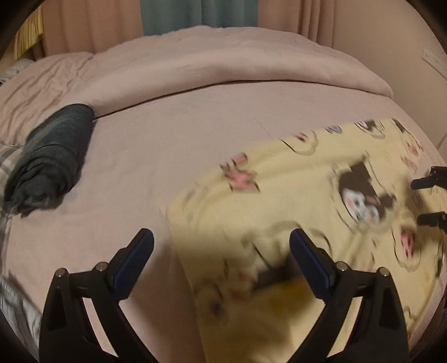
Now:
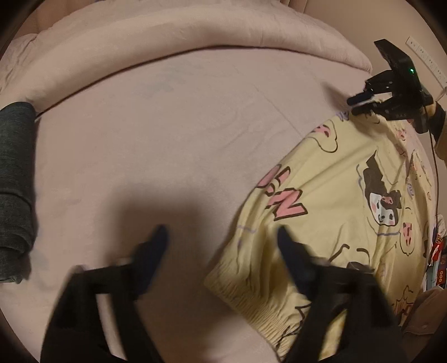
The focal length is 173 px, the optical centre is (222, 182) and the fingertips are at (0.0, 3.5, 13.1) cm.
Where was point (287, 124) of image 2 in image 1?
[263, 134]
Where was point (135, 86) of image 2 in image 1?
[164, 110]
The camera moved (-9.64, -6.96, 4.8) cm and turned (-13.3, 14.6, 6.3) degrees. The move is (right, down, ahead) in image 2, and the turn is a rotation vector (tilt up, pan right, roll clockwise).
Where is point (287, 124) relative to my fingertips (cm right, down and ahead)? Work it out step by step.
Same point in image 1: (263, 134)
Lens distortion: small
Corrected for the turn = (263, 134) rotated by (13.3, -14.6, -6.3) degrees = (212, 86)
Disparity in x = 212 - 287 = -75 px
Pixels from centre = 212 - 222 = -10 px
Depth = (focal length * move right - pixels from centre * move ahead) / disparity = (173 * (-9.64) - (-10) * 4.8) / (-75) = (-1667.72 - (-48)) / (-75) = -1619.72 / (-75) = 21.6 cm
Right of the camera ~ 8.9 cm
Down from the camera ~ -8.1 cm
Offset = (right, down, depth) - fingertips = (8.9, -8.1, 21.6) - (0.0, 3.5, 13.1) = (8.9, -11.6, 8.5) cm
Would closing now pinch that exact spot? no
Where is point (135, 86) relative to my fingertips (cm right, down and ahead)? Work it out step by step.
Same point in image 1: (164, 110)
Lens distortion: too large to triangulate
Depth ~ 20.0 cm
Right of the camera ~ -12.7 cm
Down from the camera ~ -14.0 cm
Offset = (right, down, depth) - fingertips = (-12.7, -14.0, 20.0) - (0.0, 3.5, 13.1) = (-12.7, -17.5, 6.9) cm
Would closing now pinch that exact spot? no
